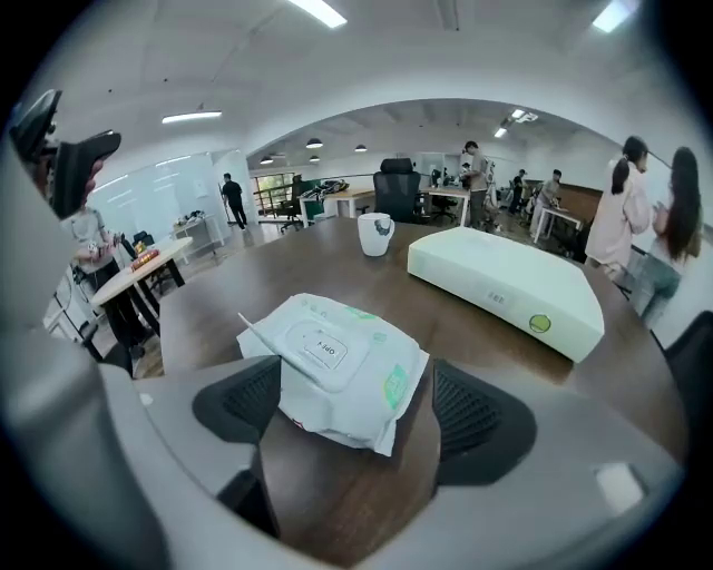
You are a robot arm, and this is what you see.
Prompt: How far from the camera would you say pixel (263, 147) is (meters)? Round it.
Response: 3.6 metres

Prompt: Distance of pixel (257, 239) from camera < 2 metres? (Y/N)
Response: N

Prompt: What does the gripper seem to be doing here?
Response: Reaching to grasp a soft white pack

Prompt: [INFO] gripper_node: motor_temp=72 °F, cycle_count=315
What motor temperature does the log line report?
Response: 72 °F

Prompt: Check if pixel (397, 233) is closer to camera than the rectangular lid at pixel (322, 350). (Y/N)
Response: N

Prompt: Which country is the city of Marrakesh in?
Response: Marrakesh is in Morocco.

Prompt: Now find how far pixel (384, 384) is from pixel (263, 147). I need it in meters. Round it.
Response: 5.7 metres

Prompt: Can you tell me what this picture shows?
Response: A two-jawed gripper is reaching toward a pack of wipes on a dark wooden table, with a white mug and a white box nearby and people in the room behind.

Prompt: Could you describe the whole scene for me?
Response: A fisheye view looks past a gripper at a dark, rounded table holding a soft pack of wipes, a white mug and a pale box with a green circle on it. Behind it is a bright, open workspace with desks, office chairs and ceiling lights. Several people are standing around the room.

